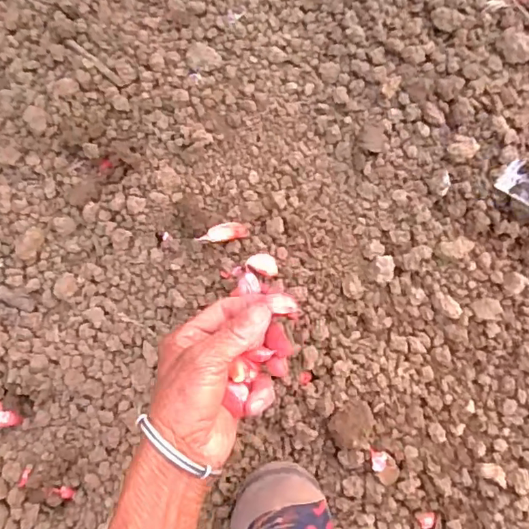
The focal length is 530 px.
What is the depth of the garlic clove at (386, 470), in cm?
43.5
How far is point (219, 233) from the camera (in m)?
0.445
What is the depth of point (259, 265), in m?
0.442
